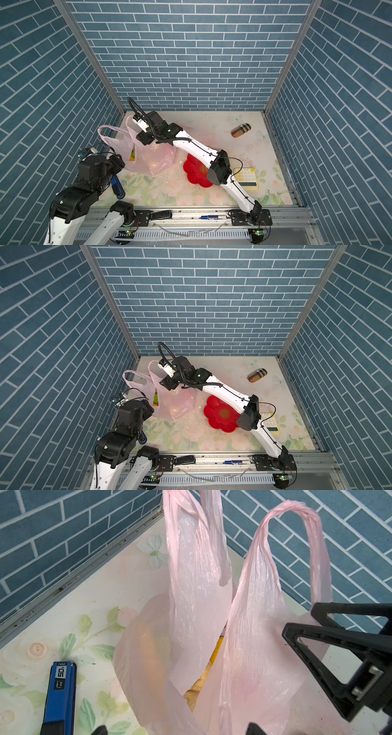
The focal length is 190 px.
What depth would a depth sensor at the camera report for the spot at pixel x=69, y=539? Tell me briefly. The depth is 37.0 centimetres.
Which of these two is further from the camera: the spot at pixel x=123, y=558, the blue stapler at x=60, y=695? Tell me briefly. The spot at pixel x=123, y=558 is the farther one.
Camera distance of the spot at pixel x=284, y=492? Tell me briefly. I'd estimate 54.4 centimetres.
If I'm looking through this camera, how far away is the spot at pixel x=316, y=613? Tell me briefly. Roughly 20.7 centimetres from the viewpoint.
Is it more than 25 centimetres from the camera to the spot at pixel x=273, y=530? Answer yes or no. Yes.
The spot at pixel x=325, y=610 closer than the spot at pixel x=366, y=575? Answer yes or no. Yes.
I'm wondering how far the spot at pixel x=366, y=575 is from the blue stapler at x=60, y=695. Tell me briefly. I'd say 76.5 centimetres.
